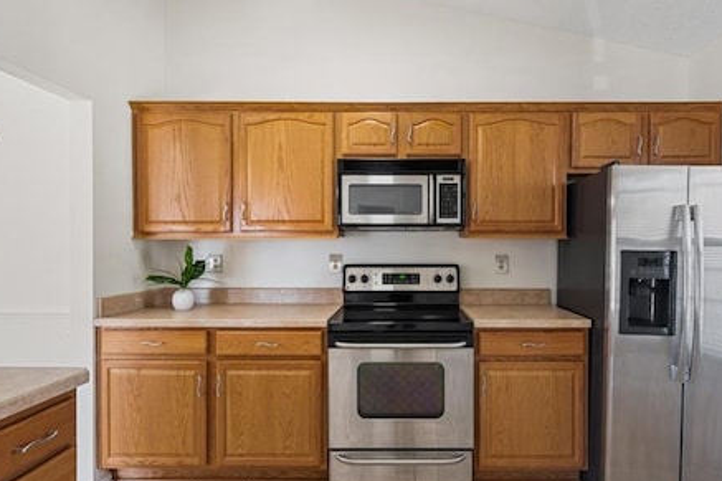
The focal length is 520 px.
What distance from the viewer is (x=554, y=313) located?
2940mm

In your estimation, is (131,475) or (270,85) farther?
(270,85)

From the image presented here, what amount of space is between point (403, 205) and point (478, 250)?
677 millimetres

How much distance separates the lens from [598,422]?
2.51 metres

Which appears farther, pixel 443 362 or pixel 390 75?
pixel 390 75

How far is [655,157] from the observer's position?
2.91 metres

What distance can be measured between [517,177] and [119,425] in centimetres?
258

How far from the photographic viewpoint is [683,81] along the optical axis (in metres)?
3.26

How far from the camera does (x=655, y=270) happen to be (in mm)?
2388

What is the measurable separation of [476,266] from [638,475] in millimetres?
1476

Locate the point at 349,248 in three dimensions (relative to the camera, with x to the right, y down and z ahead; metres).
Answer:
(-0.07, 0.06, 3.43)

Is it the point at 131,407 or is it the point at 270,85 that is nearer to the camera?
the point at 131,407

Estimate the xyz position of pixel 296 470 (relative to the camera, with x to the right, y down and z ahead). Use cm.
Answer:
(-34, 124, 284)

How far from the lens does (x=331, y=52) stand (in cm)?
345

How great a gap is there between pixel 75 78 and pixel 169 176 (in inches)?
27.0

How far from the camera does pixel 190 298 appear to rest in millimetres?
3250

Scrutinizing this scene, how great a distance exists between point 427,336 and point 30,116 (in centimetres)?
251

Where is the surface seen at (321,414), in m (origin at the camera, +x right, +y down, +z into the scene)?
(-0.20, 0.92, 2.77)

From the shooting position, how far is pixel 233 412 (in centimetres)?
280

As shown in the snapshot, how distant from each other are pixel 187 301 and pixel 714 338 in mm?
2849

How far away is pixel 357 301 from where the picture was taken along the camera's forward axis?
3361 millimetres
